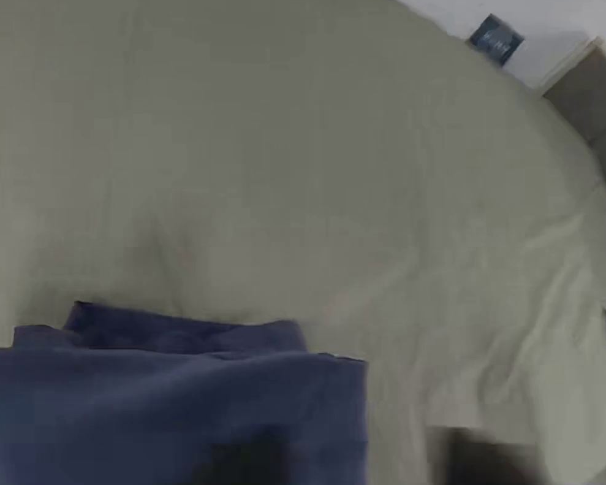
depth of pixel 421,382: 25 centimeters
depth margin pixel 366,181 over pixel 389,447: 13 centimeters
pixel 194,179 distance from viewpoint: 26 centimeters
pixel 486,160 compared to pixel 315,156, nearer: Pixel 315,156
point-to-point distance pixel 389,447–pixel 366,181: 24 centimeters
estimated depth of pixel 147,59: 31 centimeters
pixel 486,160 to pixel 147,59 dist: 47 centimeters
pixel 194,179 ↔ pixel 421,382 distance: 24 centimeters
